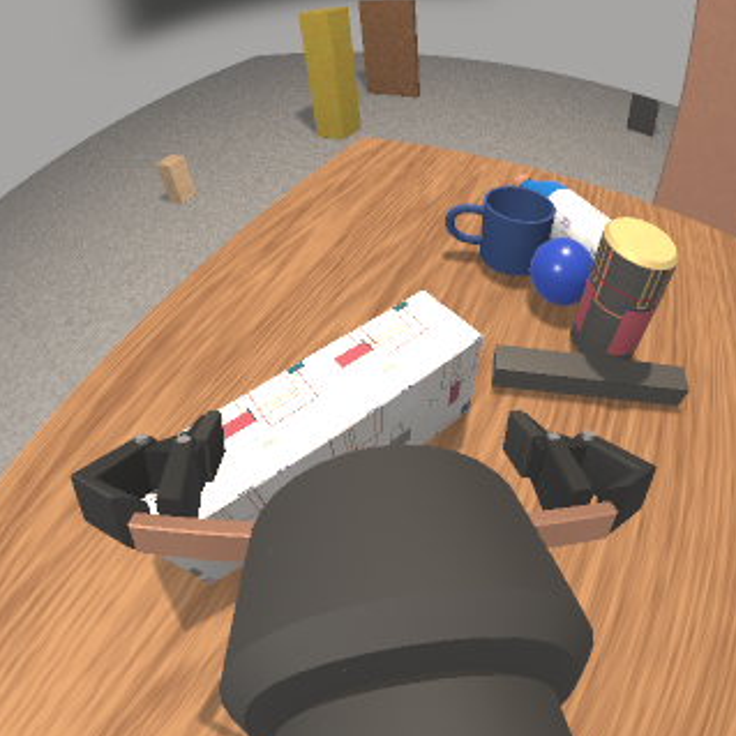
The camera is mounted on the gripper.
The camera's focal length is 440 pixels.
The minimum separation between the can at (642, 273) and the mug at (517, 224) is 0.077m.
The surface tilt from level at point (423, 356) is 1°.
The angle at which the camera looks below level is 51°.
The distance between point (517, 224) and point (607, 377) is 0.169m.
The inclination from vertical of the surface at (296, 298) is 90°.
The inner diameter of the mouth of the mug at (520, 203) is 0.070m.
